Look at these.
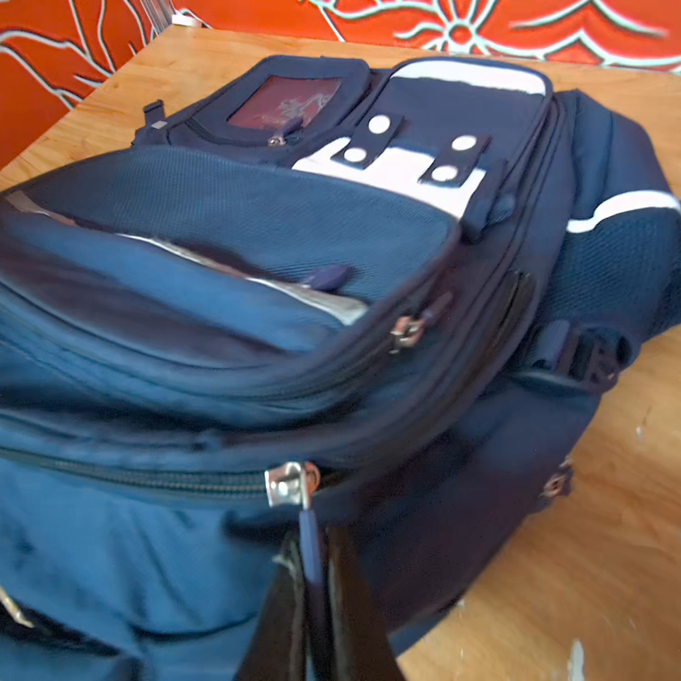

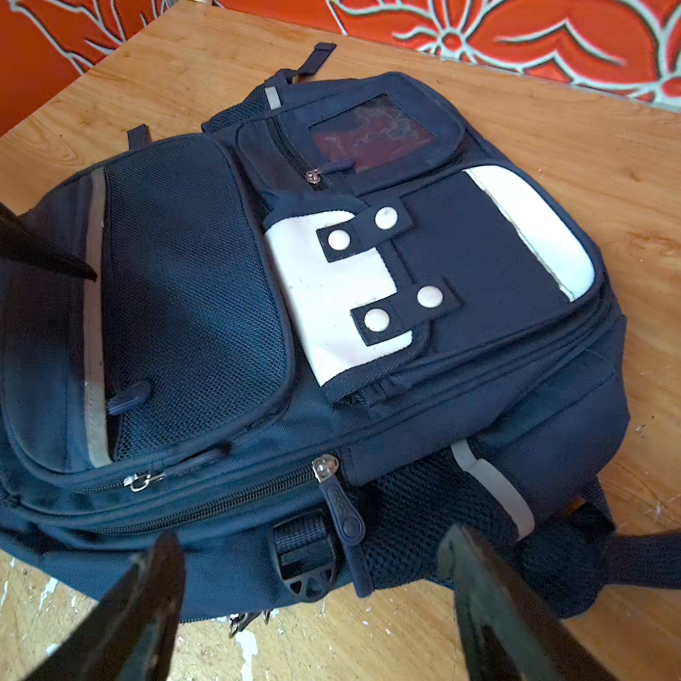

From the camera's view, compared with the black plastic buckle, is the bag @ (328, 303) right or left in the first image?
left
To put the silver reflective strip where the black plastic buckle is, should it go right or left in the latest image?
right
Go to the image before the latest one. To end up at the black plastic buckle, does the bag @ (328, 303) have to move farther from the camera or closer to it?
farther
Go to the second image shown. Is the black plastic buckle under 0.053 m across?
yep
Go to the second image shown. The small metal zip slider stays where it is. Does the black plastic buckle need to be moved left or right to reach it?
left
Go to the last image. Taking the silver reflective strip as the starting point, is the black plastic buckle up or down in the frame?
down
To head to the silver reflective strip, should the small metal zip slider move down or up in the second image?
up
